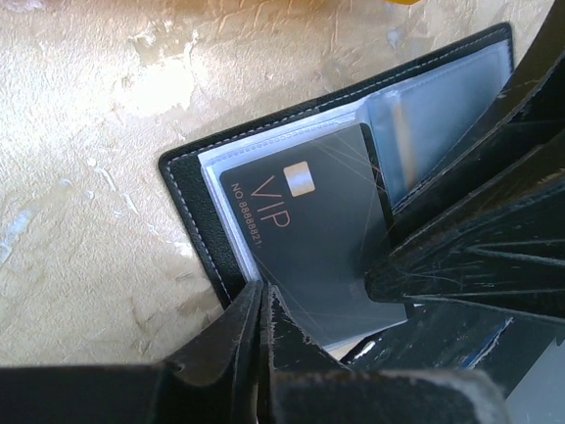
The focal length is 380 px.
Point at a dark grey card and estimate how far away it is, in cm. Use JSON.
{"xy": [307, 202], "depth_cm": 13.7}
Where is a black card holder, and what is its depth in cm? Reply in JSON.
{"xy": [179, 164], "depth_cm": 12.9}
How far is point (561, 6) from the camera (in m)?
0.11
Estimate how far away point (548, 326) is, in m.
0.27
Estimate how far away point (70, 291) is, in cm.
12.0
